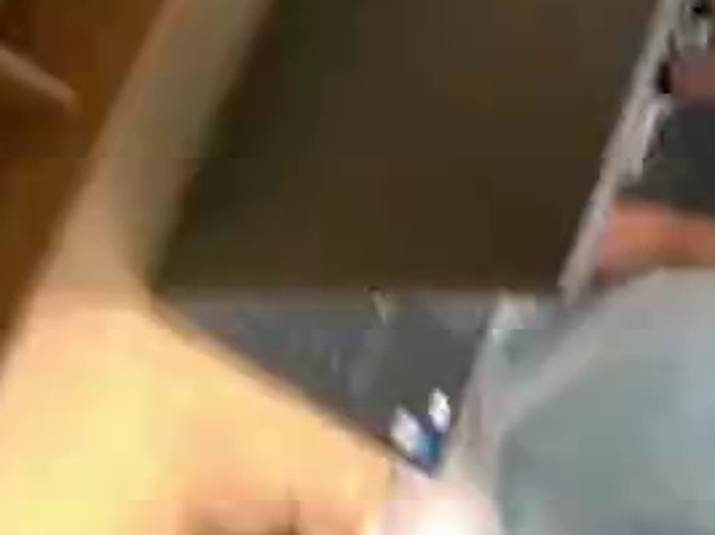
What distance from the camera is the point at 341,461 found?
0.632 meters

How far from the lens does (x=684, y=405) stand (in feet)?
2.794

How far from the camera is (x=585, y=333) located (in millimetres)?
931

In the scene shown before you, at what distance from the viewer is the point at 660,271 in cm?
93.5

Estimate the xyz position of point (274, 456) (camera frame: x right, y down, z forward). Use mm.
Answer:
(-40, 95, 588)

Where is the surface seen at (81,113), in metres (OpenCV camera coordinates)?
(-0.063, -0.035, 0.297)

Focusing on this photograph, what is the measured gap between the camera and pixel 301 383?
0.576 metres

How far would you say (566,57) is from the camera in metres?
0.325

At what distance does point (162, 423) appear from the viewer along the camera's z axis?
0.525 metres

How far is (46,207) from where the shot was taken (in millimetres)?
288

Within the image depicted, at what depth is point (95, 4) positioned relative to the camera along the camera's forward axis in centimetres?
31.5

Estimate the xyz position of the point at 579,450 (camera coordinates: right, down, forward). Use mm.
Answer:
(178, 146, 903)
